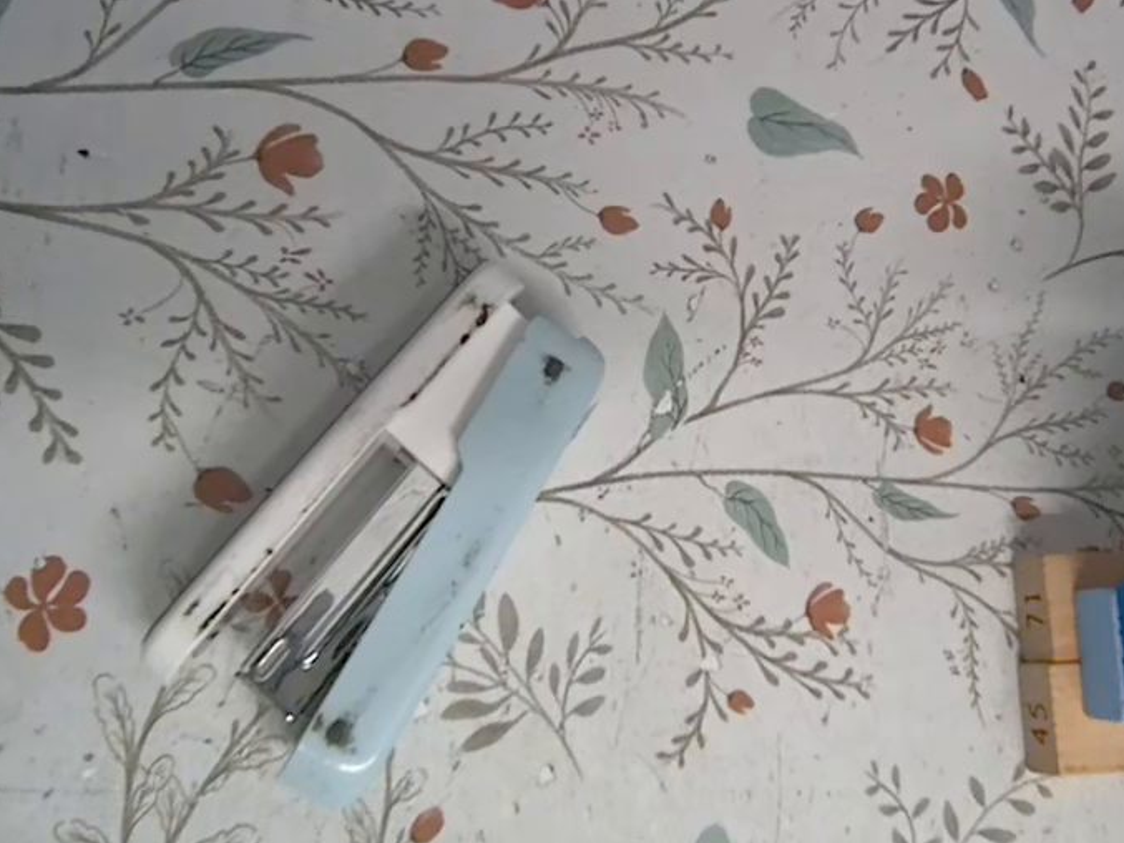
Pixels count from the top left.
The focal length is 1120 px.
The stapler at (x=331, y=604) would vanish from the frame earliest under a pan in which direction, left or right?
right

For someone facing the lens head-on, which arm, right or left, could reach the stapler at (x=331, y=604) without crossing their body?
right

